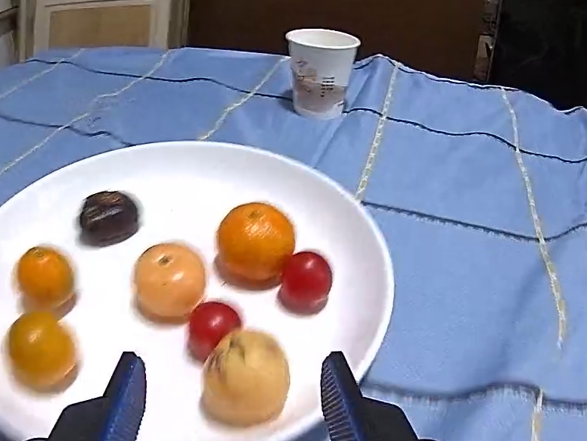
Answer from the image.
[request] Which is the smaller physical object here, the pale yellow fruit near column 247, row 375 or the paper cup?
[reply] The pale yellow fruit
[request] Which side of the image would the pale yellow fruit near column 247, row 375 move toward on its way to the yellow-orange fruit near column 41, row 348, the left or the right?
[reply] Left
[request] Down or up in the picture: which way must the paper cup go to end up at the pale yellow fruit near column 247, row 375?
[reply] Down
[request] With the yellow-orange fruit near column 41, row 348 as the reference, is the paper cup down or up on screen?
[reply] Up
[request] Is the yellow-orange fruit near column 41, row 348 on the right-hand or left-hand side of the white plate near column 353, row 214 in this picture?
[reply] Left
